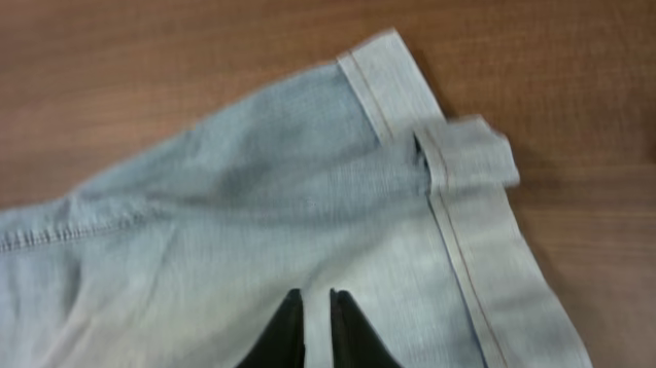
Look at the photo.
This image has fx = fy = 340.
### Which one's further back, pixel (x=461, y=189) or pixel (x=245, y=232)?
Pixel (x=245, y=232).

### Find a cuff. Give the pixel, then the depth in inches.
(x=399, y=75), 7.4 inches

